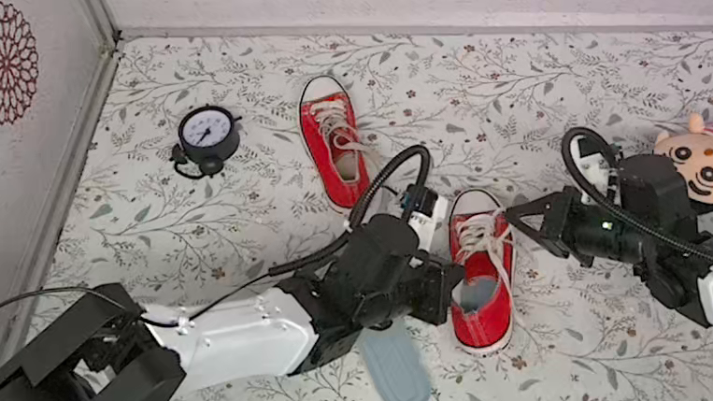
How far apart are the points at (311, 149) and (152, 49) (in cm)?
37.9
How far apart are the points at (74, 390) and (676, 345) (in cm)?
71.1
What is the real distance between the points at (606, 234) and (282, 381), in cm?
43.5
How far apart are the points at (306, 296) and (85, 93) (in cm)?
75.3
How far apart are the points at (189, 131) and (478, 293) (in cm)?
52.1
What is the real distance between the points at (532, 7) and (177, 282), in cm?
75.1
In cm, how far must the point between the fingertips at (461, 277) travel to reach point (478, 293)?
4.9
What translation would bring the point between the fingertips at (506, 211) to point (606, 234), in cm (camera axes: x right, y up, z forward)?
9.4, -0.7, -10.5
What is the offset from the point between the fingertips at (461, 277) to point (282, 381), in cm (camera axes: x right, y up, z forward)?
-22.1, -12.7, -0.8
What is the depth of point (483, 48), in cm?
121.8
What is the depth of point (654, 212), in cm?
68.0
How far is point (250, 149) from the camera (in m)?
1.080
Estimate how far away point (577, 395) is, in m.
0.847
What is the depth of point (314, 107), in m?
1.081
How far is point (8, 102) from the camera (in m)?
0.984
